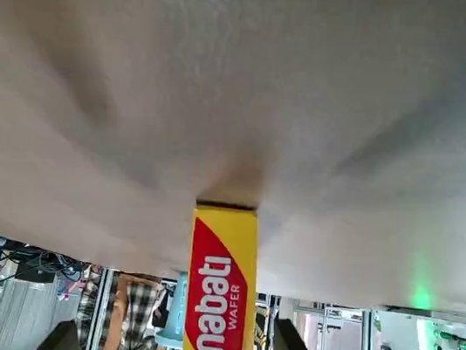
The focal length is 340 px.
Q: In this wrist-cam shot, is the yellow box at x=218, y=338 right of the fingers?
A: Yes
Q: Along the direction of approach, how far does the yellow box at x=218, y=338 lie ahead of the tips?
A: Looks like 0.3 inches.
